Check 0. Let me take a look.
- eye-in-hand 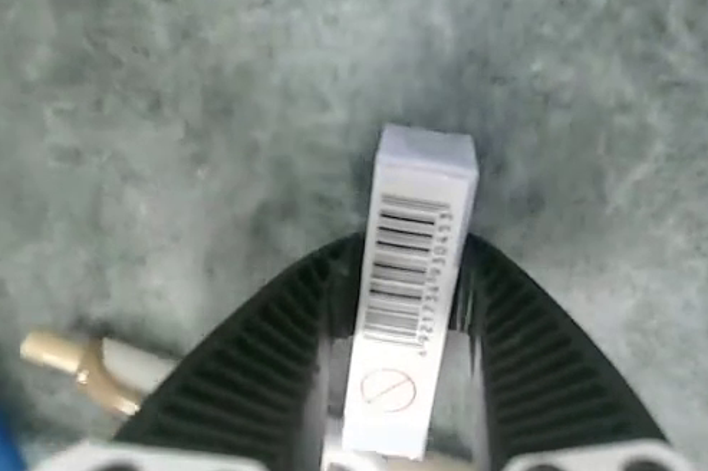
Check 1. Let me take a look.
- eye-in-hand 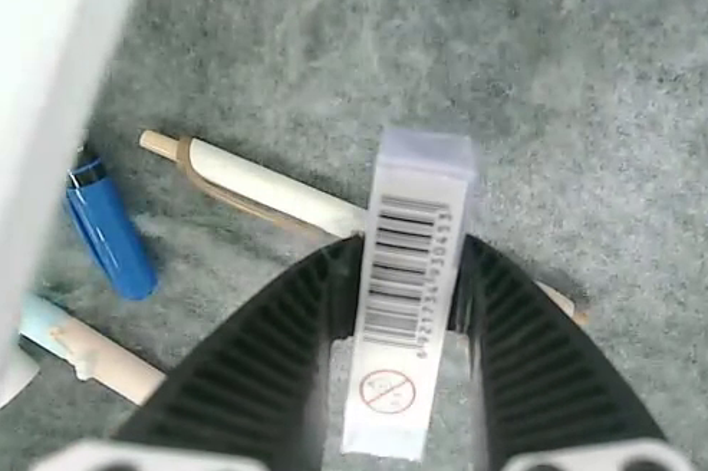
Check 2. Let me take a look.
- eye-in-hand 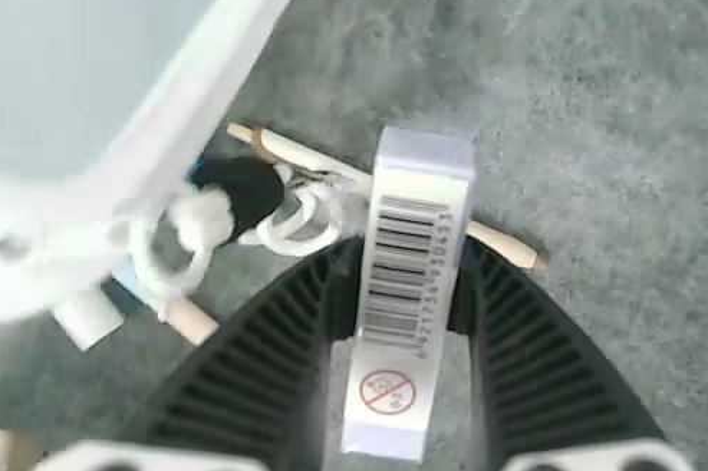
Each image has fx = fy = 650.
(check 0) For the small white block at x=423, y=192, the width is 0.6in.
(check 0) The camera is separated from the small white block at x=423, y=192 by 4.0in.
